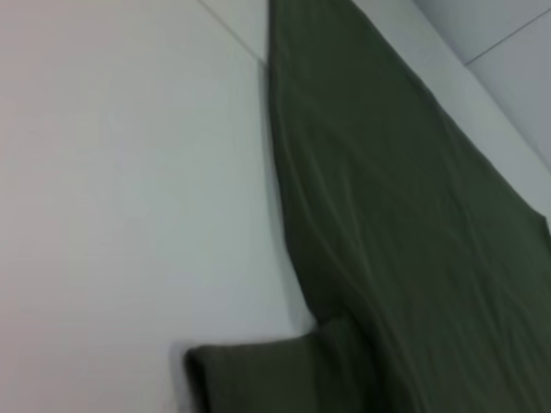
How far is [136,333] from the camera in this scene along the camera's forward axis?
20.3 cm

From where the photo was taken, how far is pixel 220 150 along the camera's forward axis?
0.989ft

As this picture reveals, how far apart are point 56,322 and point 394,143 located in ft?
1.22

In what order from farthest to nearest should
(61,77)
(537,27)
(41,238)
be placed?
(537,27), (61,77), (41,238)

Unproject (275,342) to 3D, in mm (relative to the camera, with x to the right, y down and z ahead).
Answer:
(0, 53, 257)

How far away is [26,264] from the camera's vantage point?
0.18 meters

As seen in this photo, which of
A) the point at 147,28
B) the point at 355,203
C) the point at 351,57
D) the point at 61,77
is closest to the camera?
the point at 61,77

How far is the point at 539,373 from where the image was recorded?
49.7 cm

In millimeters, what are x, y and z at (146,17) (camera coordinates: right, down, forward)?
(-60, -89, 312)

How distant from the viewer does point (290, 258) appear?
0.987ft

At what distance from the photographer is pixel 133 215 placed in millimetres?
230

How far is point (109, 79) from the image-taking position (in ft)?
0.86

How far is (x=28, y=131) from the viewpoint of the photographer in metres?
0.21

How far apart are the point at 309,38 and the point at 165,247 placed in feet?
0.91

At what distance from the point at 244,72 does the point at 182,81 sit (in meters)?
0.07

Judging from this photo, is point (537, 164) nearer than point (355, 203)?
No

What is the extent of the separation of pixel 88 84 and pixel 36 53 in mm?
21

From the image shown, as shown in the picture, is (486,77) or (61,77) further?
(486,77)

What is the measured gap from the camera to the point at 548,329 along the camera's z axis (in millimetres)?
582

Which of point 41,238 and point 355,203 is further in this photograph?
point 355,203

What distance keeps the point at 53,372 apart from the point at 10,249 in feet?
0.12

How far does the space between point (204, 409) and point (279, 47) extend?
0.884 ft

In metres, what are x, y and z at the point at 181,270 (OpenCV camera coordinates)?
(-0.033, 0.023, 0.235)
